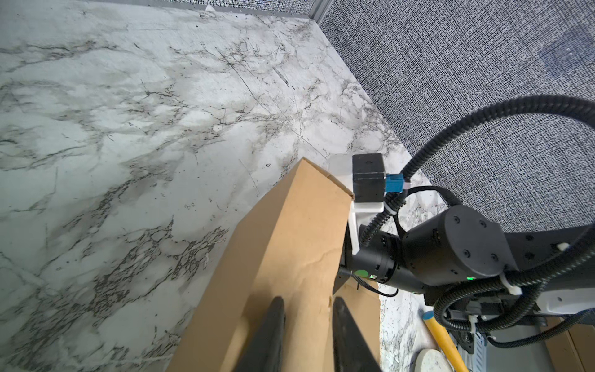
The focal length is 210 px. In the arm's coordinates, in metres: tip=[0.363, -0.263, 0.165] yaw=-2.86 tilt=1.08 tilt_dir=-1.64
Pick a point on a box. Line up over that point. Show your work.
Box: at (290, 241)
Spot straight below the gripper: (299, 311)
Offset right in the picture ≈ -0.004 m
Offset up in the picture ≈ 0.031 m
Picture right, in the arm's axes = (cos(yaw), sin(yaw)) = (cos(-2.86), sin(-2.86)) = (-0.961, -0.278)
Picture up, in the arm's axes = (-sin(yaw), cos(yaw)) = (0.278, -0.961)
Move = offset right × picture right + offset up × picture up = -0.004 × (-0.961, -0.278) + 0.031 × (0.278, -0.961) = (0.012, -0.029) m
Target = tip + move = (0.363, -0.263) + (0.012, -0.029) = (0.375, -0.292) m
Length of the move = √(0.012² + (-0.029)²) = 0.031 m
Lined up before moving (within 0.02 m)? 0.031 ≥ 0.02, so no
